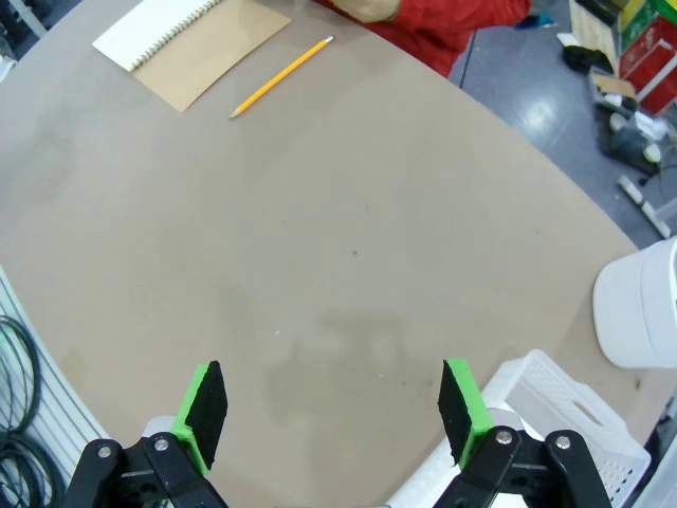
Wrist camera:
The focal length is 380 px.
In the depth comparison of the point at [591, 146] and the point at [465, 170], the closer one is the point at [465, 170].
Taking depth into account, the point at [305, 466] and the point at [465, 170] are 14.3in apart.
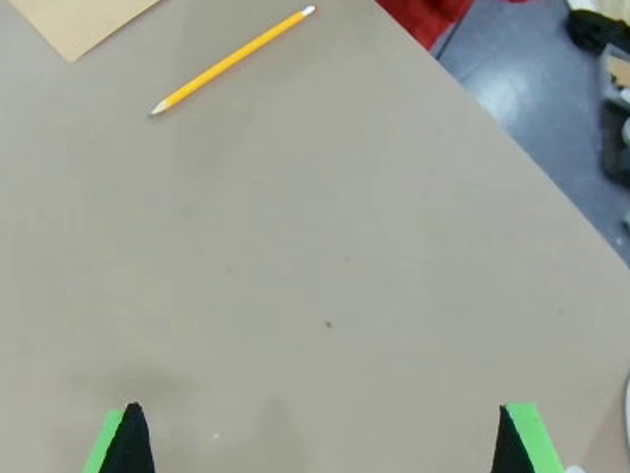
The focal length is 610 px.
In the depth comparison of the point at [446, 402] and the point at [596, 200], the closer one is the point at [446, 402].
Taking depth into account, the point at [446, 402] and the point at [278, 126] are 9.8in apart.
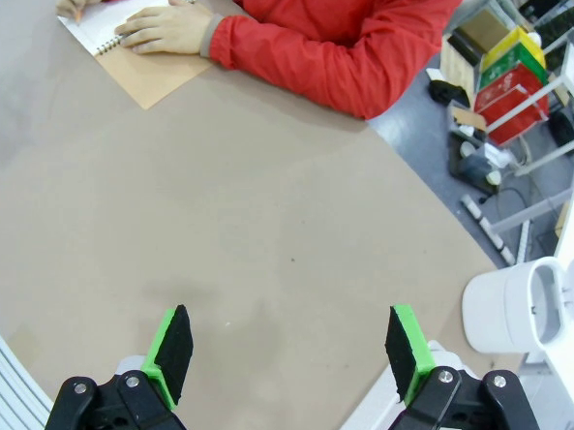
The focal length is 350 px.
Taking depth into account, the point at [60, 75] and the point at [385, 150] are 20.4in apart.
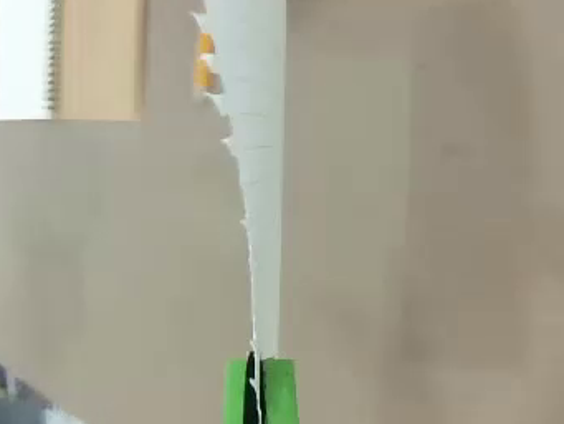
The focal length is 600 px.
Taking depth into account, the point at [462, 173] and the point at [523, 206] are 1.6in apart.
